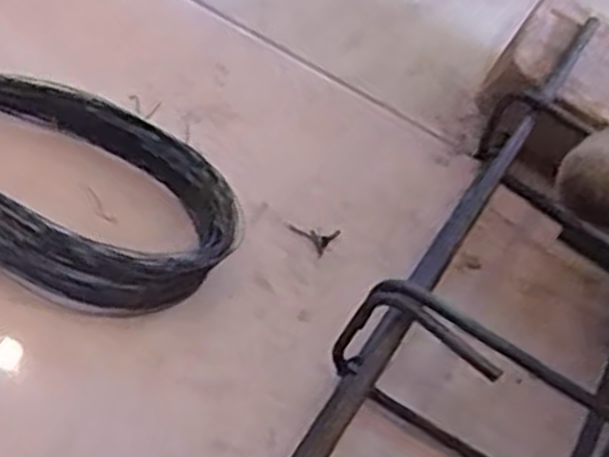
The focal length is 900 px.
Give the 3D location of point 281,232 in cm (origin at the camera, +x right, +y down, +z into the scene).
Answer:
(-1.5, 0.2, 56.5)

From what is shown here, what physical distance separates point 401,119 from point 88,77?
0.722ft

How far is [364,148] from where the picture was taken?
24.84 inches

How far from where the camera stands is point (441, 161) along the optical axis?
633mm

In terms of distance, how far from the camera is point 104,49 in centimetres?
61.1

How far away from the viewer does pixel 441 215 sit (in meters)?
0.604

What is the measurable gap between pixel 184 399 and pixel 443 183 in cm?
24.2

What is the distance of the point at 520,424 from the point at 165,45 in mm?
335

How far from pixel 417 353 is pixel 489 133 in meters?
0.175

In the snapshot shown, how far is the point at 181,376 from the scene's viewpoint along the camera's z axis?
19.22 inches

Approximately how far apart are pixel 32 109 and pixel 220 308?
0.174m

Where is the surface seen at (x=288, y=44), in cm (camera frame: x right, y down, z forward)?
(-1.3, -13.4, 66.5)

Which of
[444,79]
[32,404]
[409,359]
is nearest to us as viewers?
[32,404]

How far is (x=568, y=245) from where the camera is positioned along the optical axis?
1.983 ft

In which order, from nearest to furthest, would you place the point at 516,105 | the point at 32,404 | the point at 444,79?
1. the point at 32,404
2. the point at 516,105
3. the point at 444,79

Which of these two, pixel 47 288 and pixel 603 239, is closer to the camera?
pixel 47 288

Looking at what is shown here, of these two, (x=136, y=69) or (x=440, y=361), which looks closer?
(x=440, y=361)

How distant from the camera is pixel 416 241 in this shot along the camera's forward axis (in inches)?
23.39

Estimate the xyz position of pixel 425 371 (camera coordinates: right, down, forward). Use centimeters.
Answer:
(6.5, 8.0, 52.7)

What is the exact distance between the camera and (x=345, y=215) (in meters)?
0.592

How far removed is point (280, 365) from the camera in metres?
0.508

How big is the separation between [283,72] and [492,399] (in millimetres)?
267
